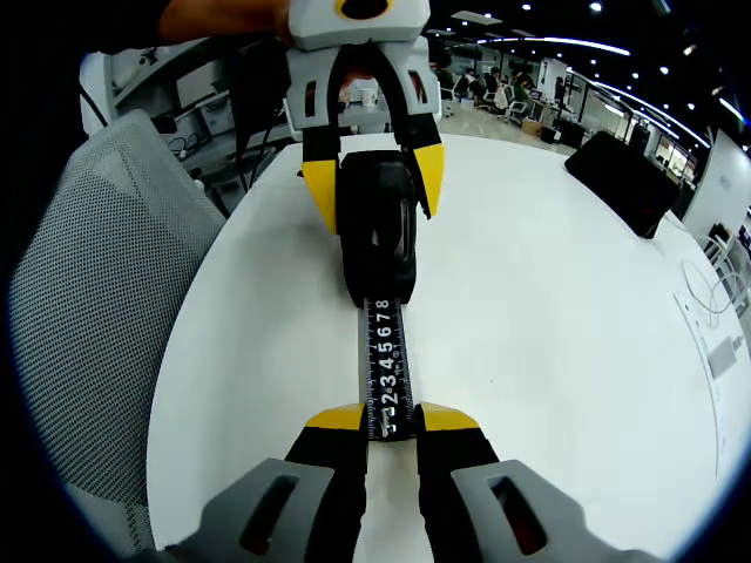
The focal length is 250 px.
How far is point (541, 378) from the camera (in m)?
0.126
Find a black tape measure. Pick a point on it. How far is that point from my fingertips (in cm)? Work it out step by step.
Where the fingertips would meet: at (392, 402), depth ≈ 12.5 cm
Black tape measure: at (390, 404), depth ≈ 11.8 cm
Ahead = object depth - fingertip depth = 11.8 - 12.5 = -0.7 cm
Right of the fingertips ≈ -0.1 cm
Down from the fingertips ≈ -0.3 cm
Total distance = √(ahead² + right² + down²) = √((-0.7)² + (-0.1)² + (-0.3)²) = 0.8 cm
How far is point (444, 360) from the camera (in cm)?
13.9
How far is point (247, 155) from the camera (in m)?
1.115
